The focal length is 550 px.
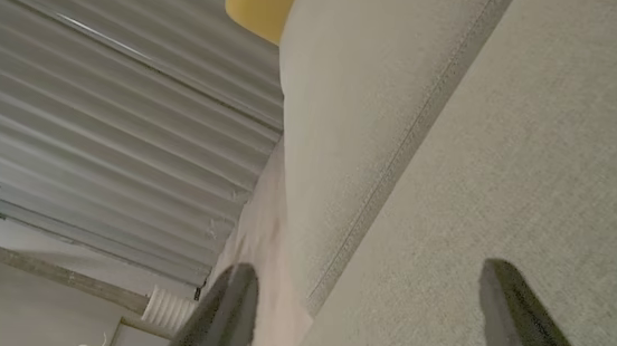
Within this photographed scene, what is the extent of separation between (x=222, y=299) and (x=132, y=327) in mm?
3244

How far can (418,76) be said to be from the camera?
57.6cm

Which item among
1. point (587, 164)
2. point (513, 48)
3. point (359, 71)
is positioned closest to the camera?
point (587, 164)

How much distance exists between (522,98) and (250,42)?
11.355 ft

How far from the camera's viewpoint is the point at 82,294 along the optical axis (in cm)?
359.2

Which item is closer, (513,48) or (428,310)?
(428,310)

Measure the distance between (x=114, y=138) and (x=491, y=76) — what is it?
3735mm

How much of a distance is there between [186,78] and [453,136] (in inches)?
137.63

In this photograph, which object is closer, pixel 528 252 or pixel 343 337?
pixel 528 252

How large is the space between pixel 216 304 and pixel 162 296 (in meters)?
3.580

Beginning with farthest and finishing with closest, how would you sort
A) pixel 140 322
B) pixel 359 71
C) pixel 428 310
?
pixel 140 322
pixel 359 71
pixel 428 310

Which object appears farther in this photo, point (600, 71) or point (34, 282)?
point (34, 282)

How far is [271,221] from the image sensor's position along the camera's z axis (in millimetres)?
2880

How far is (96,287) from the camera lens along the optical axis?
3.424m

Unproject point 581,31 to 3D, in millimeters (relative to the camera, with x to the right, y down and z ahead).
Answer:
(131, -68, 261)

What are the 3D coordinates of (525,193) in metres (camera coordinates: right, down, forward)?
(0.096, 0.009, 0.237)

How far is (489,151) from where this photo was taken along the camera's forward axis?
28.9 centimetres

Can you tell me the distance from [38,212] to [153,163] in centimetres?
88.2

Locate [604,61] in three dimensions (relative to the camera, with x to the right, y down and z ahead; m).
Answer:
(0.127, -0.048, 0.232)

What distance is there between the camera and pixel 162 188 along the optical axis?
394.7 cm

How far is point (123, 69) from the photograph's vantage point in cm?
365.3

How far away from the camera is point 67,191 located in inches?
154.38

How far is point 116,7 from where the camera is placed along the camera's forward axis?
3526 millimetres
